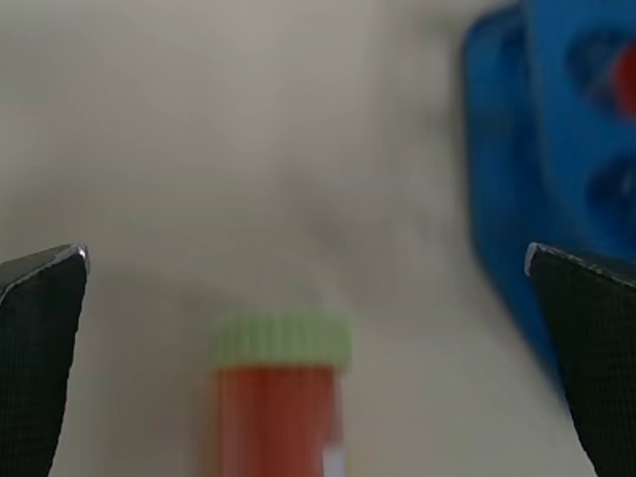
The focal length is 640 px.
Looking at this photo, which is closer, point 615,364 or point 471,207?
point 615,364

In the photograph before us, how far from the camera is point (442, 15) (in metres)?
0.212

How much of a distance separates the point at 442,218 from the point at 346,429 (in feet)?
0.216

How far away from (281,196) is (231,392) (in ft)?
0.190

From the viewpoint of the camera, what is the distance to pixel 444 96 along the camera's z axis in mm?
200

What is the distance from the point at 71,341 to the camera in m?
0.090

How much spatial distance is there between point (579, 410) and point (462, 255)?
0.090 metres

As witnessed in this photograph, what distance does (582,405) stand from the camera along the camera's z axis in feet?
0.299

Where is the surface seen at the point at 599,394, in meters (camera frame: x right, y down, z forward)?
(0.036, 0.020, 0.086)

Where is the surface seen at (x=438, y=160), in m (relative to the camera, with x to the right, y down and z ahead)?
(0.035, -0.023, 0.191)

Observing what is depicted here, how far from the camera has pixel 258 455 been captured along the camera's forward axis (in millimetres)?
132

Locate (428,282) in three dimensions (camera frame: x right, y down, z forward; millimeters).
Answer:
(29, 12, 173)

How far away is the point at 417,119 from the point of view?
19.5 centimetres

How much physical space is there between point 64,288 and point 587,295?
7.1 centimetres

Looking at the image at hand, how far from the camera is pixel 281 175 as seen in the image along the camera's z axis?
0.175 m

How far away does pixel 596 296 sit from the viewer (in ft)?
0.281

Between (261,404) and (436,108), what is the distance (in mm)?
110

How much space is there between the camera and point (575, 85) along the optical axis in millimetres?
164
